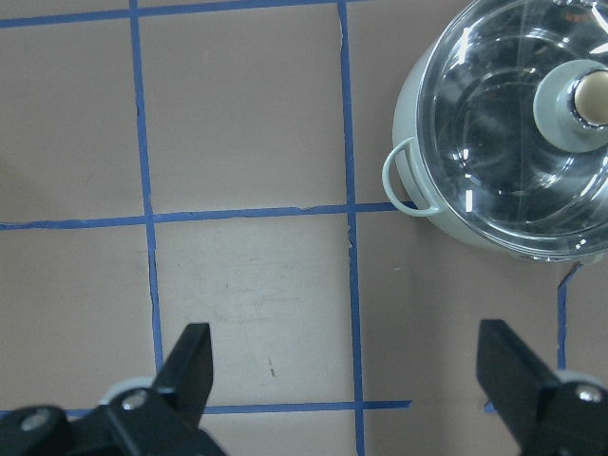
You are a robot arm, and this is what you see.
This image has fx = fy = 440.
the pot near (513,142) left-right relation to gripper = right
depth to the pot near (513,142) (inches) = 17.4
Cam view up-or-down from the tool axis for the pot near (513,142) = up
